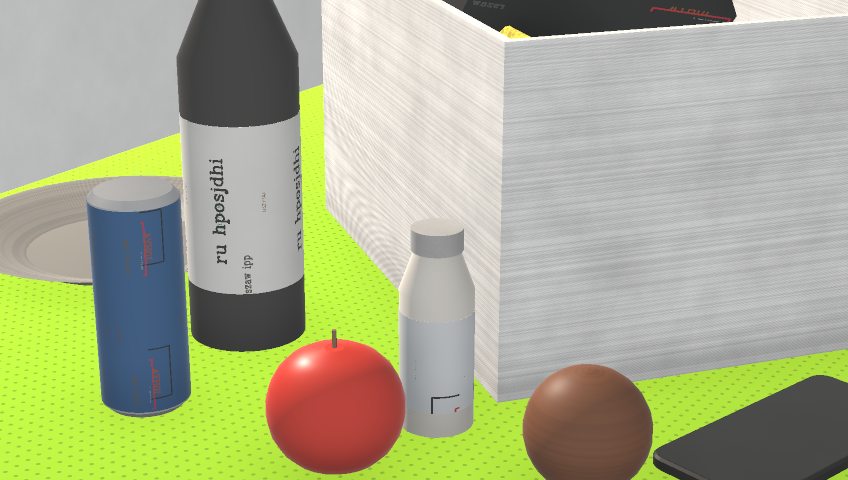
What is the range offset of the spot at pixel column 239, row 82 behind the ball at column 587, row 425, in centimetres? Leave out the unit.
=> 14.9
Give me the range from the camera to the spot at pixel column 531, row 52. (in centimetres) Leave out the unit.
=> 85.7
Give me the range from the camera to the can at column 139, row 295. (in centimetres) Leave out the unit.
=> 87.6
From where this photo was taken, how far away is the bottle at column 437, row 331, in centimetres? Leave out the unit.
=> 86.0
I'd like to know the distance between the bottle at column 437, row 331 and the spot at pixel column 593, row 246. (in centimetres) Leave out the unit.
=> 11.6
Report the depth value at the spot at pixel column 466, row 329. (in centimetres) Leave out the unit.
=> 86.8
